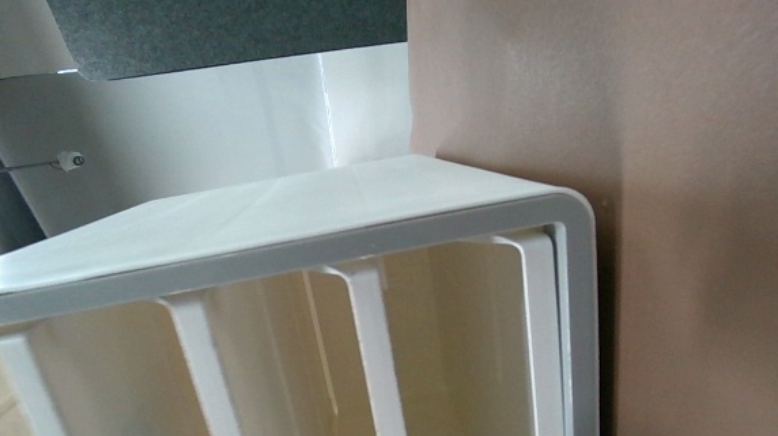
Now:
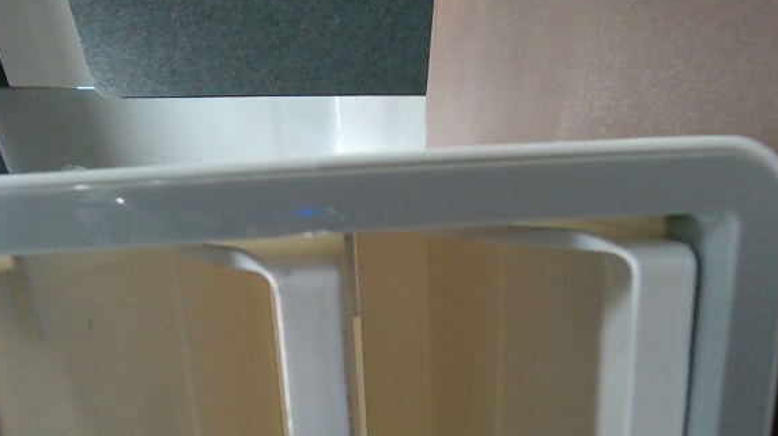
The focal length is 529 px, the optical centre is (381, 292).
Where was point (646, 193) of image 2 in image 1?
[519, 219]
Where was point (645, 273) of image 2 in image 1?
[527, 255]
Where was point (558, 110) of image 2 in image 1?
[501, 124]
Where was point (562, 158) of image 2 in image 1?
[476, 208]
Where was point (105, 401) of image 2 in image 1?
[245, 351]
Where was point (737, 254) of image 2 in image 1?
[568, 241]
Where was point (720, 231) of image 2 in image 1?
[559, 230]
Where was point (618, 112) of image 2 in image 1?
[532, 136]
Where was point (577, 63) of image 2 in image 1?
[509, 95]
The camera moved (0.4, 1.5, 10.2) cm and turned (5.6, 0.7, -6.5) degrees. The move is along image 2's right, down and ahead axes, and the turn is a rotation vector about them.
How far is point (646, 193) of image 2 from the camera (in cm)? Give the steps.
Match in image 1: (519, 219)
Lens distortion: small
Without the rotation = (519, 219) rotated by (-5.6, -0.7, 6.5) degrees = (516, 287)
Shift in x = 516 - 646 = -130 px
Pixels from centre = 516 - 381 = 135 px
Depth = (focal length * move right - pixels from centre * move ahead) / shift = (529 * 0.4 - 135 * 10.2) / (-130) = (211.6 - 1377) / (-130) = -1165.4 / (-130) = 9.0 cm
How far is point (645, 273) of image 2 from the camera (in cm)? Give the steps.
Match in image 1: (527, 255)
Lens distortion: small
Without the rotation = (527, 255) rotated by (-5.6, -0.7, 6.5) degrees = (520, 323)
Shift in x = 520 - 645 = -125 px
Pixels from centre = 520 - 381 = 139 px
Depth = (focal length * move right - pixels from centre * move ahead) / shift = (529 * 0.4 - 139 * 10.2) / (-125) = (211.6 - 1417.8) / (-125) = -1206.2 / (-125) = 9.6 cm
